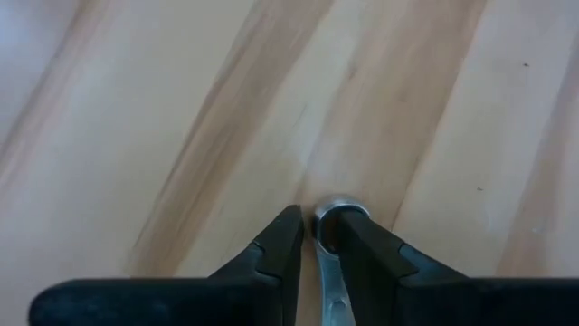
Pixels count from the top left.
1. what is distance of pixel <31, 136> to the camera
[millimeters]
102 millimeters
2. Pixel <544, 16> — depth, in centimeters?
12 centimeters
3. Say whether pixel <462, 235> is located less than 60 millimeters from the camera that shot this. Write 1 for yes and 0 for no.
0
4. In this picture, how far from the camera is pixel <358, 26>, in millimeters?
116 millimeters
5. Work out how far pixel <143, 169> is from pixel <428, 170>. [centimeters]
11 centimeters
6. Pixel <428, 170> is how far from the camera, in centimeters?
12 centimeters
